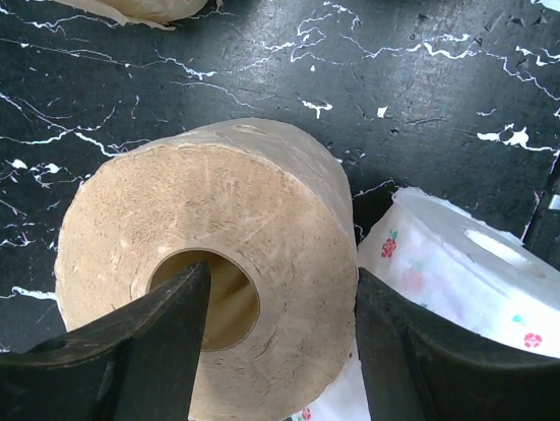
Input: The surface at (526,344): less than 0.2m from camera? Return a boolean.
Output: True
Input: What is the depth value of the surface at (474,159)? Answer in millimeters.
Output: 214mm
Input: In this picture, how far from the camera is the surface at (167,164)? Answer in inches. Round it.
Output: 5in
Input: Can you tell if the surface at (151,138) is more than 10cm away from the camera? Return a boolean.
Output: True
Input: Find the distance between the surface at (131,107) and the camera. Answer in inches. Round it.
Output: 9in
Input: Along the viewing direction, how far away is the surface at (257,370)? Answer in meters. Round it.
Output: 0.14m
